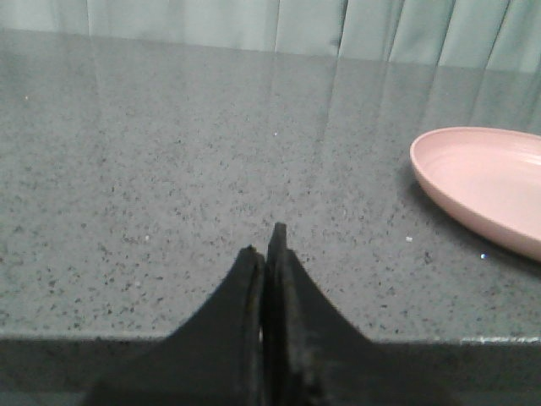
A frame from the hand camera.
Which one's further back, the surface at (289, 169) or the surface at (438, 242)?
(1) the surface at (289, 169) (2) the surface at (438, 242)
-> 1
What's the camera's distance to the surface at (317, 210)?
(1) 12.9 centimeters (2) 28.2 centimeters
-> 2
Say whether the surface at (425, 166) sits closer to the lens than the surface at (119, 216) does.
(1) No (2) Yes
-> 1
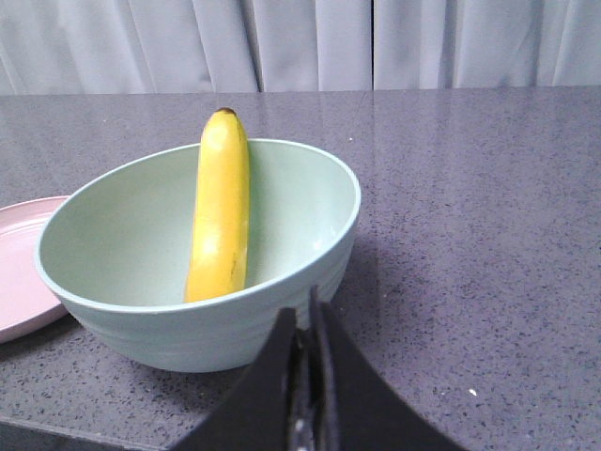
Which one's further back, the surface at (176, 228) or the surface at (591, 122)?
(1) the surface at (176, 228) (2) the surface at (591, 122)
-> 2
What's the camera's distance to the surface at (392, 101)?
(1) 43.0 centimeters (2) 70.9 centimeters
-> 2
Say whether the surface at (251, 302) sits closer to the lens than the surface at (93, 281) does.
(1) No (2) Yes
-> 2
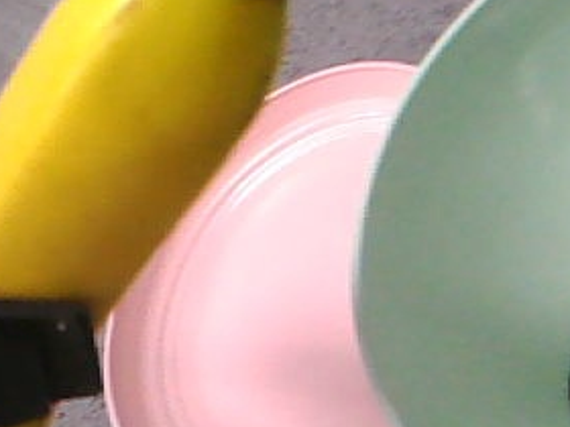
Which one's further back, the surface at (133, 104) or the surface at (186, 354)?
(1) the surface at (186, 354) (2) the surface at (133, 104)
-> 1
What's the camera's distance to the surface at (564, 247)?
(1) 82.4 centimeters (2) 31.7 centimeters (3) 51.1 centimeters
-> 2
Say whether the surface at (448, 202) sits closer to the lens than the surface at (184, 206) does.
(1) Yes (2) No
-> 2
